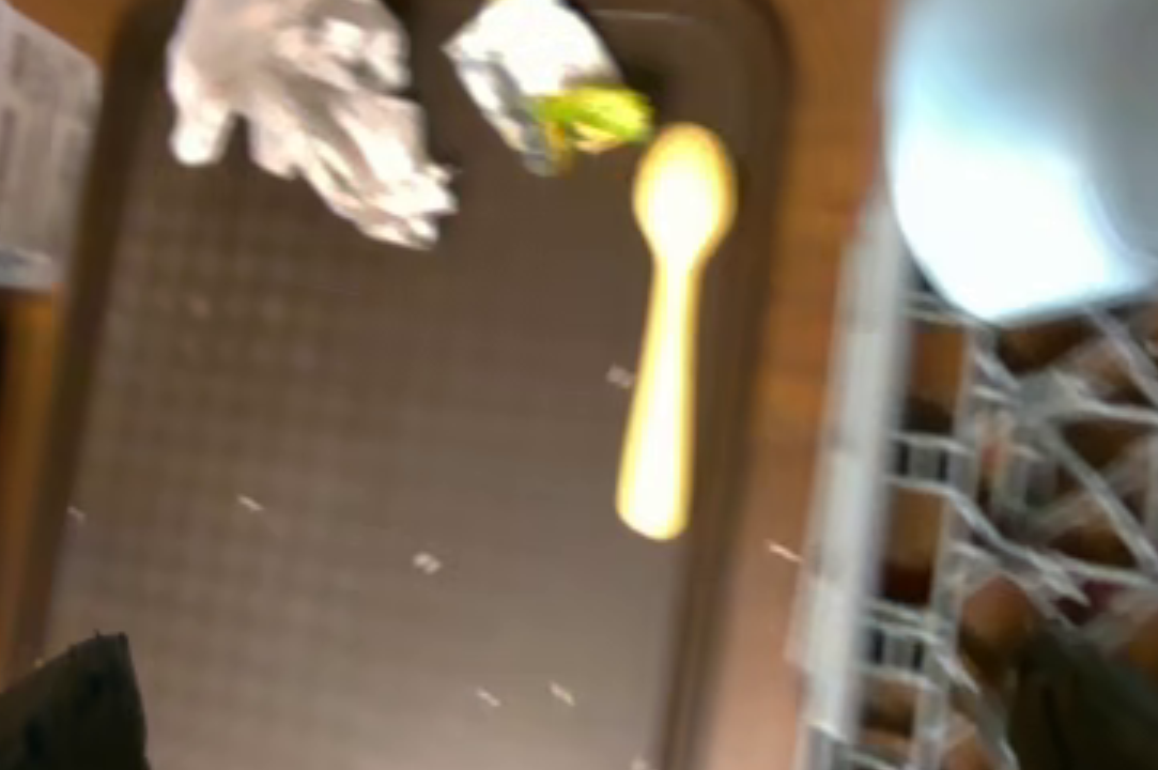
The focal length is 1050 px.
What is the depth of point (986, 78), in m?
0.278
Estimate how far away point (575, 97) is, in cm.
41.6
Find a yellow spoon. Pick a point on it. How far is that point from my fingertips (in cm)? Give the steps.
Where the fingertips would meet: at (552, 723), depth ≈ 9.5 cm
Yellow spoon: at (681, 174), depth ≈ 40.6 cm
Ahead = object depth - fingertip depth = 40.6 - 9.5 = 31.1 cm
Right of the fingertips ≈ 5.0 cm
Down from the fingertips ≈ -10.0 cm
Total distance = √(ahead² + right² + down²) = √(31.1² + 5.0² + (-10.0)²) = 33.0 cm
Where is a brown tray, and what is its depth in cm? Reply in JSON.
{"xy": [418, 636], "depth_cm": 41.9}
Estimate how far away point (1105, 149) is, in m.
0.271
